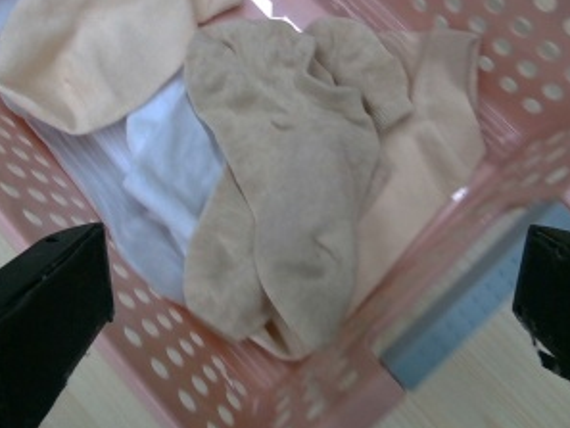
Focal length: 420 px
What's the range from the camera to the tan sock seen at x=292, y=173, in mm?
207 millimetres.
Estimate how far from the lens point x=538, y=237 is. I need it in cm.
8.2 centimetres.
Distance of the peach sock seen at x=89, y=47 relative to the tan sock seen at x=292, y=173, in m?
0.125 metres.
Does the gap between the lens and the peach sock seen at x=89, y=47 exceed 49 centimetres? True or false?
False.
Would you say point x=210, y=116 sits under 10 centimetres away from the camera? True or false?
False.
